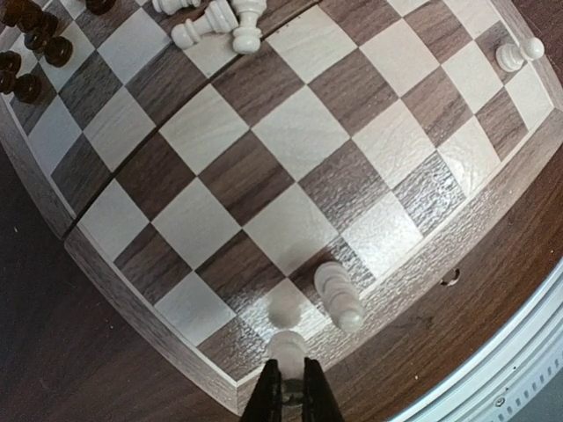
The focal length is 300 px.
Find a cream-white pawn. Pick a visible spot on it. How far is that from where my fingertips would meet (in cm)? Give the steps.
Where the fingertips would meet: pixel (292, 373), depth ~ 9.3 cm
Cream-white pawn: pixel (337, 290), depth ~ 10.9 cm
Ahead = object depth - fingertip depth = 10.9 - 9.3 = 1.6 cm
Right of the fingertips ~ 1.7 cm
Down from the fingertips ~ -2.6 cm
Distance = sqrt(ahead**2 + right**2 + down**2) = sqrt(1.6**2 + 1.7**2 + (-2.6)**2) = 3.5 cm
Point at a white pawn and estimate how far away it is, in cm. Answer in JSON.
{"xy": [511, 56], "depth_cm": 10.8}
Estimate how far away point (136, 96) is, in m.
0.114
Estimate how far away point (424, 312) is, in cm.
16.6
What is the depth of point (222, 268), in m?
0.130
